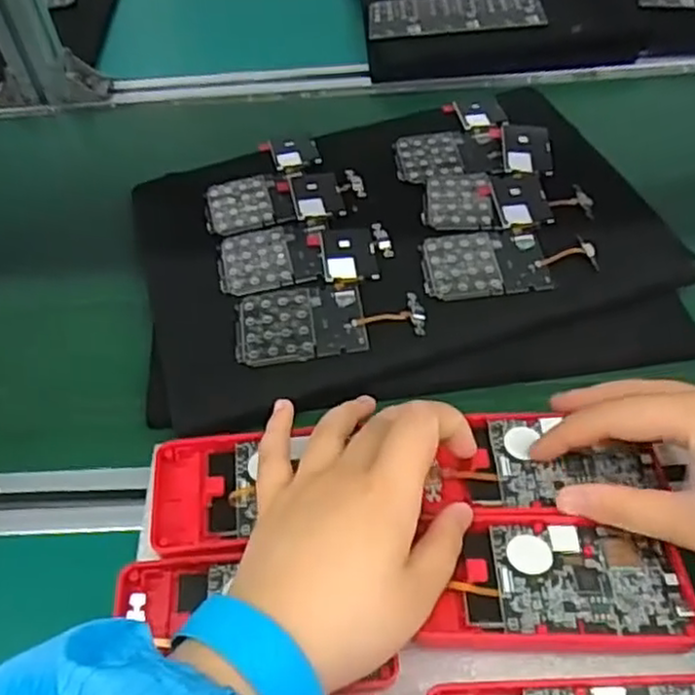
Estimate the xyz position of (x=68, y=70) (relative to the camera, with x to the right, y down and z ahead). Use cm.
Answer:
(-27.2, -27.0, 69.9)

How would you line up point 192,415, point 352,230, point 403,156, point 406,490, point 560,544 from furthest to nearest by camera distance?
point 403,156, point 352,230, point 192,415, point 560,544, point 406,490

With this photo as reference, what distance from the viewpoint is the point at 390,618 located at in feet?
0.910

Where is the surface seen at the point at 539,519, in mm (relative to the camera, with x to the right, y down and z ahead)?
(91, 82, 340)

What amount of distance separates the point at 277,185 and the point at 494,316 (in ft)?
0.662

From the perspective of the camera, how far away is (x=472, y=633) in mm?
303

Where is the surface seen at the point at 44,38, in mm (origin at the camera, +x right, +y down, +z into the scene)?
(-285, -291, 674)

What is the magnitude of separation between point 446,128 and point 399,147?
4.4 cm

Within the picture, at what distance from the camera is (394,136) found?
1.896 feet

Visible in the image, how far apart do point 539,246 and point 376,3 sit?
39.7 cm

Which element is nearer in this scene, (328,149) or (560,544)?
(560,544)

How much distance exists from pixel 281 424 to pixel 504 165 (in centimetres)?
28.7

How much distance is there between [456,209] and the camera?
50.7 centimetres

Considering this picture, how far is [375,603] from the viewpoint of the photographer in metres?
0.275

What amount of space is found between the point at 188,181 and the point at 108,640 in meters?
0.394

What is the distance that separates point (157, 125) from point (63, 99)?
10.1 cm

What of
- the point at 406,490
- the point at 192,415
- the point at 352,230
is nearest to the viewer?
the point at 406,490

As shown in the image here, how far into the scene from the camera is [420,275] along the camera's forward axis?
0.471 metres

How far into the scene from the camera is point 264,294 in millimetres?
472

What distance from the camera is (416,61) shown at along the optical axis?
0.685 m

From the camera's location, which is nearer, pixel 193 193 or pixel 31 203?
pixel 193 193

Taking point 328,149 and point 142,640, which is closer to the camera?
point 142,640

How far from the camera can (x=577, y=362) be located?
45.3 cm
